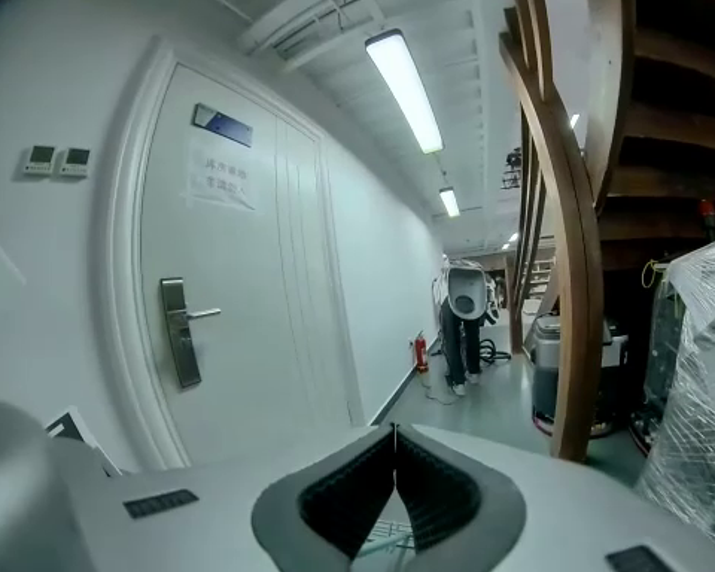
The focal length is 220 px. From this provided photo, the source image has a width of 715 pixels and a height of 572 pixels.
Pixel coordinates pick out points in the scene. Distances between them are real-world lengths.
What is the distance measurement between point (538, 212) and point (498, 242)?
3327 mm

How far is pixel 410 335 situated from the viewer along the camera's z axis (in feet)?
9.59

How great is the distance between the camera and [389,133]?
7.755 ft

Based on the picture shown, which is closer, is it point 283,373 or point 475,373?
point 283,373

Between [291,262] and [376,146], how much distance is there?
207.0 cm

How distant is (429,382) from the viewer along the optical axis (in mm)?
2544

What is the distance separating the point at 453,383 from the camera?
87.60 inches

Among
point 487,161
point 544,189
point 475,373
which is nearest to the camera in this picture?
point 544,189

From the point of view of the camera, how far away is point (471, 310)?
1841 mm

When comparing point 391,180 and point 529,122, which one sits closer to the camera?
point 529,122

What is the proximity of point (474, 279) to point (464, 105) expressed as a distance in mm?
1854

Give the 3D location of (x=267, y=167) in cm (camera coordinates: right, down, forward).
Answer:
(-50.7, -65.5, 117.5)

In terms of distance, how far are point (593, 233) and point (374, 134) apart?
240.4 cm

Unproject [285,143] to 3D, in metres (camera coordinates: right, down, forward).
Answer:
(-0.463, -0.881, 1.293)

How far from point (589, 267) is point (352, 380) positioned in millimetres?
1643

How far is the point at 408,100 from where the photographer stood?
4.820ft

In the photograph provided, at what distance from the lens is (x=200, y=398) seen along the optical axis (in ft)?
2.44

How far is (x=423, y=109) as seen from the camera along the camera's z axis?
155.5 cm

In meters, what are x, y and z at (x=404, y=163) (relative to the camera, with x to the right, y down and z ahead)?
(0.619, -1.758, 2.978)

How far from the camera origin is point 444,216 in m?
4.63

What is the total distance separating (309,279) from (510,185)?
5470 millimetres

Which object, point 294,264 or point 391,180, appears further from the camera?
point 391,180

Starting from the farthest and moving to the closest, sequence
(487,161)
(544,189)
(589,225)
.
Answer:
(487,161), (544,189), (589,225)
